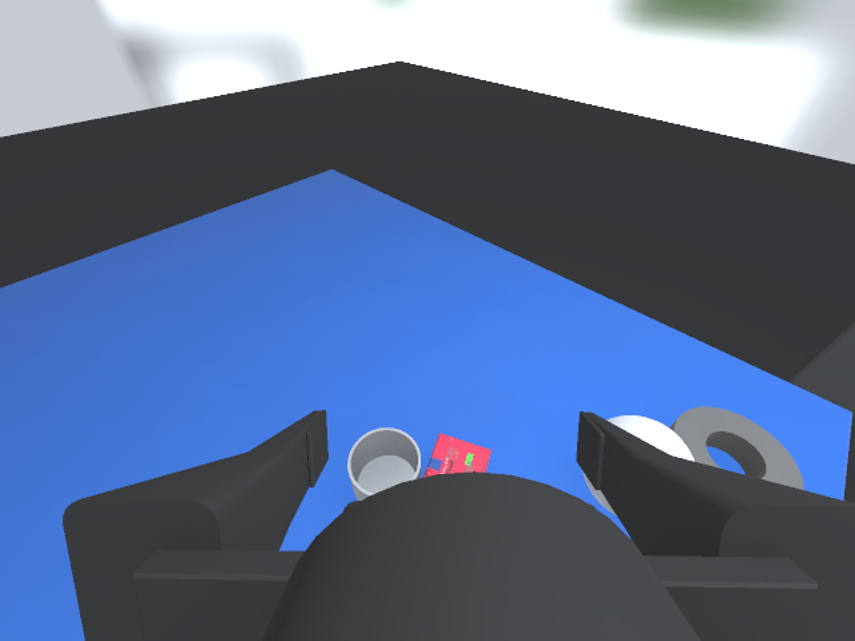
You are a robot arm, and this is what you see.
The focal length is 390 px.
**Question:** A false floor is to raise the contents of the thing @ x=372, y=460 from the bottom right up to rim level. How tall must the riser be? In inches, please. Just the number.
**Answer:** 1

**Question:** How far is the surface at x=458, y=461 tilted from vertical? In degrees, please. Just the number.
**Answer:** 90

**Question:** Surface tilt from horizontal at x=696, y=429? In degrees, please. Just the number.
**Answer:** 0

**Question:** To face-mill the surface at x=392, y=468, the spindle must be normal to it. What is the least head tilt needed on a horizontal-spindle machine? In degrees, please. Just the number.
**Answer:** 90

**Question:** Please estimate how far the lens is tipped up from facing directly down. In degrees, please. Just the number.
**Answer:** 46

